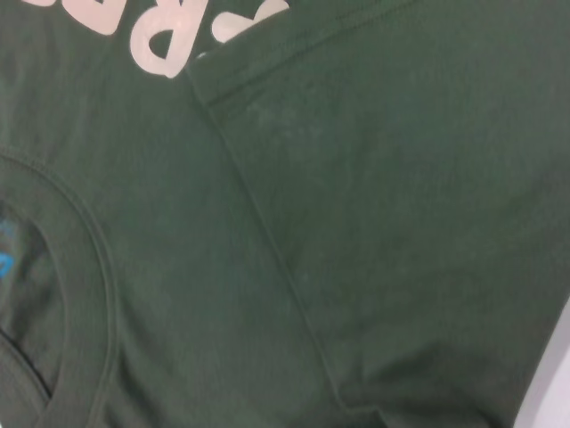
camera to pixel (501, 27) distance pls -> approximately 0.230 meters
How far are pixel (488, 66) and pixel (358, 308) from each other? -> approximately 0.116 meters
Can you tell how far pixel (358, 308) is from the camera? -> approximately 0.228 meters
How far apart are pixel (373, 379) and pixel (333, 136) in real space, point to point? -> approximately 0.105 meters
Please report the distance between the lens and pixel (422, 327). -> approximately 0.222 meters
